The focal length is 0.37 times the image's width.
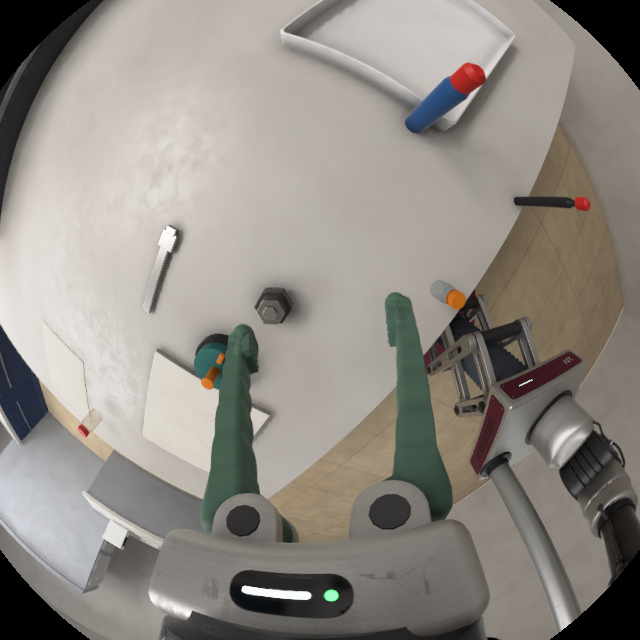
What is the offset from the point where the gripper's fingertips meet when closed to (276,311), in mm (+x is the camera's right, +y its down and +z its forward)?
(-54, -13, 118)

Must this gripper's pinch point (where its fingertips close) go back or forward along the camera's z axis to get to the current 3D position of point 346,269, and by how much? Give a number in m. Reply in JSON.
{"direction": "forward", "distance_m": 0.142}

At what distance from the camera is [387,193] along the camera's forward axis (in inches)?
10.84

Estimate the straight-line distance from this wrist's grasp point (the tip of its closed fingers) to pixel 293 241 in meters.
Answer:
0.168

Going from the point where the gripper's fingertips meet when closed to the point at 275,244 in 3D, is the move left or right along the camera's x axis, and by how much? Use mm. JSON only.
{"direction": "left", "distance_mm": 59}

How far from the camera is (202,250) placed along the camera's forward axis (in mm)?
300

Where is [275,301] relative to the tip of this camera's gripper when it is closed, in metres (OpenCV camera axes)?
(-0.054, -0.025, 0.116)

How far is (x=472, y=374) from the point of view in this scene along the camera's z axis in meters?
0.643

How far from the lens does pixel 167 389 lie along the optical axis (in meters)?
0.380

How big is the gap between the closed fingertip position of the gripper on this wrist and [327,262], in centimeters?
15.9

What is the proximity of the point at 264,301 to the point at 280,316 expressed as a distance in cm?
2.8

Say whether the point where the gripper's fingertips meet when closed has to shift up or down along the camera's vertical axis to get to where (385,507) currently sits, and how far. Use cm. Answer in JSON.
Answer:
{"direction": "down", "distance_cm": 3.9}

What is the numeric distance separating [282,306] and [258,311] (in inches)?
1.23

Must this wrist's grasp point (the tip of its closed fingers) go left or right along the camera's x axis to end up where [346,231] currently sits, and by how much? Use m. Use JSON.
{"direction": "right", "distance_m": 0.035}

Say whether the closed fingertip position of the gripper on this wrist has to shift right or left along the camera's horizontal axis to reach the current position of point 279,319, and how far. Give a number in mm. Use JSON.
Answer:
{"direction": "left", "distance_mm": 51}

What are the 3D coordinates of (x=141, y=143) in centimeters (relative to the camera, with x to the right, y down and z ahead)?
(-28.3, -28.0, 22.4)

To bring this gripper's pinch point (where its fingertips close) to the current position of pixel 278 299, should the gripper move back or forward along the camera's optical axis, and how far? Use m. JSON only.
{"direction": "forward", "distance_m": 0.121}

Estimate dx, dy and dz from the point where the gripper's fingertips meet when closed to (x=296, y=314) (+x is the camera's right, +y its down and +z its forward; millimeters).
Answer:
(-33, -10, 165)

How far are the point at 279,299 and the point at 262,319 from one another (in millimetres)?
34

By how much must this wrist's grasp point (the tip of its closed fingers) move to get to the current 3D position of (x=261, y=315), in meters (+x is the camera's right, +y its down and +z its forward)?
(-0.074, -0.008, 0.122)
